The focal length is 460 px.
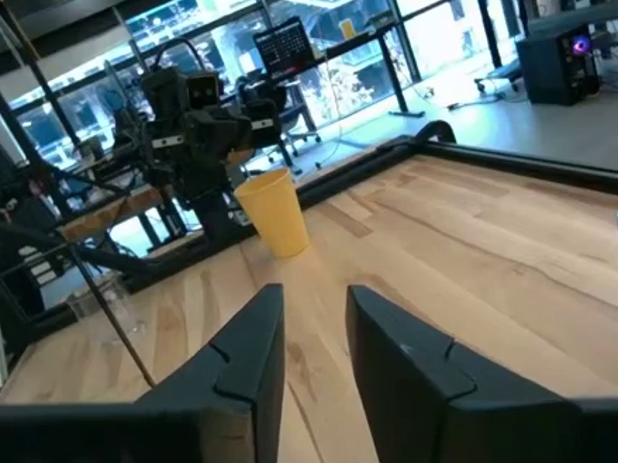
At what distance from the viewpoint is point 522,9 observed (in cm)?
368.1

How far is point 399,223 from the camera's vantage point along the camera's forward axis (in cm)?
59.7

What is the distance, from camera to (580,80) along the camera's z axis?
10.708 feet

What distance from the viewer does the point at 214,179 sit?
71.9cm

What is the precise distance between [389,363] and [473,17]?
16.543 ft

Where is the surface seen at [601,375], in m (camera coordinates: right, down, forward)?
(0.179, 0.088, 0.291)

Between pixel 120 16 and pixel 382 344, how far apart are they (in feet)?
15.629

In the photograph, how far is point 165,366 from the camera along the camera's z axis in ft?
1.631

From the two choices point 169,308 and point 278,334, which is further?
point 169,308

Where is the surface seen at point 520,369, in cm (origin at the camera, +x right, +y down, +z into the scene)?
(14.2, 9.3, 31.9)

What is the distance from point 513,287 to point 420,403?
0.363 metres

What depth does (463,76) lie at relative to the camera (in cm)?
455.8

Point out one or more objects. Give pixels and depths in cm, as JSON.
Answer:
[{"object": "yellow-orange cup", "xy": [278, 214], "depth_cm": 60.8}]

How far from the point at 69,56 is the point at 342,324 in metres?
4.554

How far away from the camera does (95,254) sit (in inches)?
28.00

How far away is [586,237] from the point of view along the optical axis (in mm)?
423

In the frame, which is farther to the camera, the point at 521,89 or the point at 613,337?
the point at 521,89

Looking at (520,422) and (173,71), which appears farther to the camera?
(173,71)
